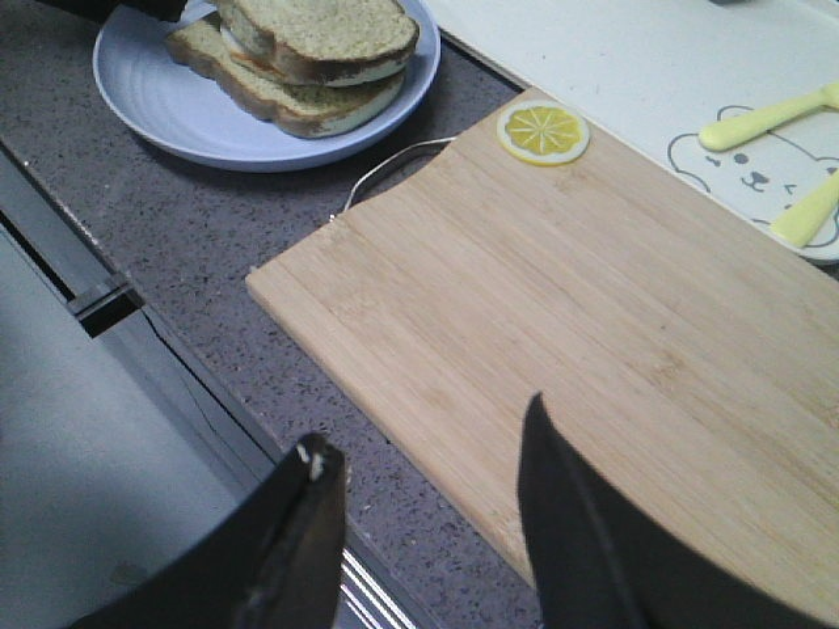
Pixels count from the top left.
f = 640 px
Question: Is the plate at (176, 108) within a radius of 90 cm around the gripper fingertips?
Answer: yes

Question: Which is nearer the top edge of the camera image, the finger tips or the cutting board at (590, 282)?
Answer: The cutting board at (590, 282) is nearer the top of the camera image than the finger tips.

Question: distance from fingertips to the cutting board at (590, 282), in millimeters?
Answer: Around 257 mm, I'd say.

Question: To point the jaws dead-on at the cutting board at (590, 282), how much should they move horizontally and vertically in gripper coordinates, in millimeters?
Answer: You'd move 91 mm to the right and 44 mm down.

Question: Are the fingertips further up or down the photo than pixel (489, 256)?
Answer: The fingertips are further down in the photo.

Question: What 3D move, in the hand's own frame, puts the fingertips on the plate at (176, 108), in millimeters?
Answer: The hand-frame displacement from the fingertips to the plate at (176, 108) is 164 mm to the left, 39 mm up and 348 mm forward.

